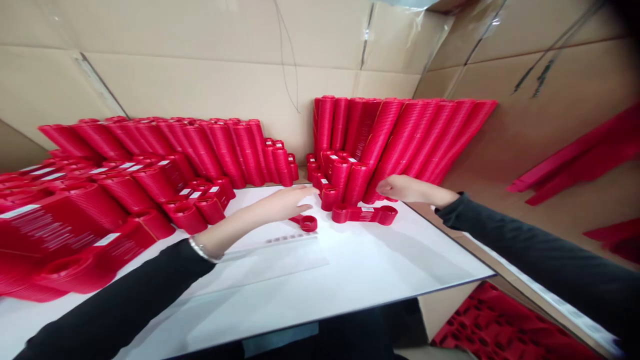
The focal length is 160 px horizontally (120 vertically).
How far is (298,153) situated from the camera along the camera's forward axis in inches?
26.28

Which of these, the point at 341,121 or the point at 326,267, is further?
the point at 341,121

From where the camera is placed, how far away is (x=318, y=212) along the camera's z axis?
42.7 cm

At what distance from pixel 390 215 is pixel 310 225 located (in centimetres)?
18.7

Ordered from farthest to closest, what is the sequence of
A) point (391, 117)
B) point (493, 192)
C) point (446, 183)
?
point (446, 183) > point (493, 192) > point (391, 117)

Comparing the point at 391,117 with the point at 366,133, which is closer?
the point at 391,117

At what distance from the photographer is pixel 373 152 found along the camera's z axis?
1.232 feet

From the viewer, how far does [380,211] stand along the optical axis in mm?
366

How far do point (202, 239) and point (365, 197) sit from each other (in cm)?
40.0

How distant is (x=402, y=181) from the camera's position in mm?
278

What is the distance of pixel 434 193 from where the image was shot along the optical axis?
0.237 meters

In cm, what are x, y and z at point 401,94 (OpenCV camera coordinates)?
(31.8, -40.9, 56.6)

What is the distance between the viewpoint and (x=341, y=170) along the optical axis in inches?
15.23

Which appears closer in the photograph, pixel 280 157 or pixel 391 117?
pixel 391 117

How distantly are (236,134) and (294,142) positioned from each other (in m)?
0.254

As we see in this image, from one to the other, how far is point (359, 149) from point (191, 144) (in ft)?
1.468

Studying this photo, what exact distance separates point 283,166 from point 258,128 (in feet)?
0.502

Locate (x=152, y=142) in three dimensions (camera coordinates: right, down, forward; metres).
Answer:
(-0.392, -0.117, 0.382)

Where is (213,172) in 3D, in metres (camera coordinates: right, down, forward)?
(-0.292, -0.026, 0.460)

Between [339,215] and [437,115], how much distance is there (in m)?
0.362

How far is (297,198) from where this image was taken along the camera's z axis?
0.888 feet

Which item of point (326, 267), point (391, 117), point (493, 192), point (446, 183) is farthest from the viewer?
point (446, 183)

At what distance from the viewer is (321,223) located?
0.390m
